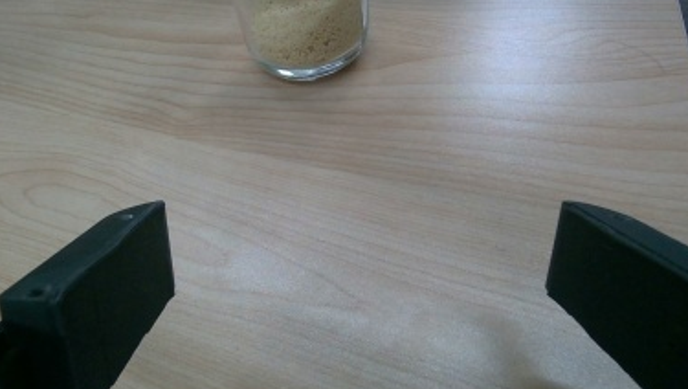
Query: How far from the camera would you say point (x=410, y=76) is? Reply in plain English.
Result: That's 186 millimeters.
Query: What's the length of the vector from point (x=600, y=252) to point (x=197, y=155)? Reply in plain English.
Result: I'd say 147 millimeters.
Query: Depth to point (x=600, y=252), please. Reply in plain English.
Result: Roughly 78 millimeters from the viewpoint.
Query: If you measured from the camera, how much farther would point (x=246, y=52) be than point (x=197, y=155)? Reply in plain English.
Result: Depth difference is 42 millimeters.
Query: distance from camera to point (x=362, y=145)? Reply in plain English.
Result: I'd say 163 millimeters.
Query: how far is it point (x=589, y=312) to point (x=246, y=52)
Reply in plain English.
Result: Roughly 192 millimeters in a straight line.
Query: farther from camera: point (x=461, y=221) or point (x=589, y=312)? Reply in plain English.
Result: That would be point (x=461, y=221).
